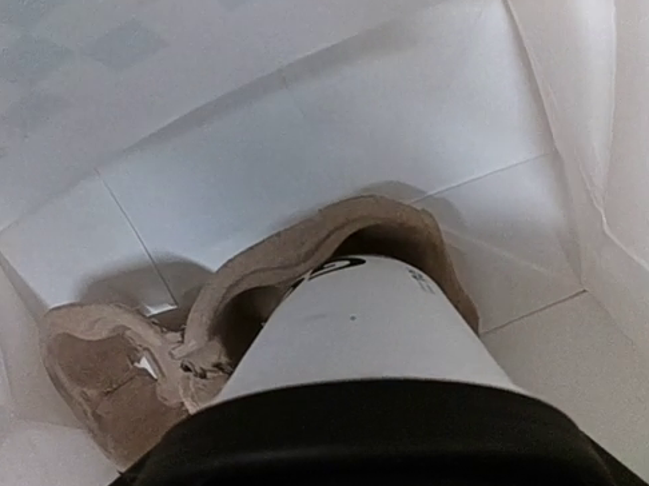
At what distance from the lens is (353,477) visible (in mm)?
63

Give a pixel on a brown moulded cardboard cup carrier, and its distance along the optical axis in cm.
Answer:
(92, 365), 28.0 cm

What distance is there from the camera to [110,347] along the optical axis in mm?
282

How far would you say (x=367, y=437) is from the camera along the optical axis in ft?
0.208

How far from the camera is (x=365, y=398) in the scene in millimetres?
70

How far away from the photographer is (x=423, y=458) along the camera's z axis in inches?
2.47

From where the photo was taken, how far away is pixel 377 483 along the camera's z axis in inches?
2.48

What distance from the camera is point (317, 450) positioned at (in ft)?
0.201

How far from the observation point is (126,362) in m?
0.283
